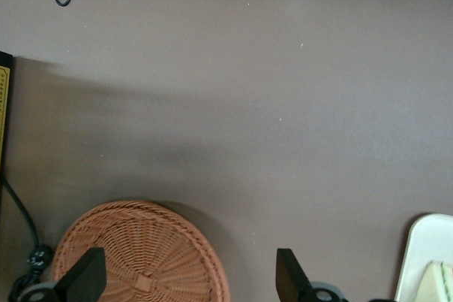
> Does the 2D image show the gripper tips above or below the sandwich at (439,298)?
above
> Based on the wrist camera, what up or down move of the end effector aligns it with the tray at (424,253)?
down 127mm
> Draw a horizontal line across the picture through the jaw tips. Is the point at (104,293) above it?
no
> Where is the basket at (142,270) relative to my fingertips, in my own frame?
left 107mm, then down 184mm, then forward 291mm
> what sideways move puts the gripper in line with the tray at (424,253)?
right 318mm
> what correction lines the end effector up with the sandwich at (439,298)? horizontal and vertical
right 324mm, then down 179mm
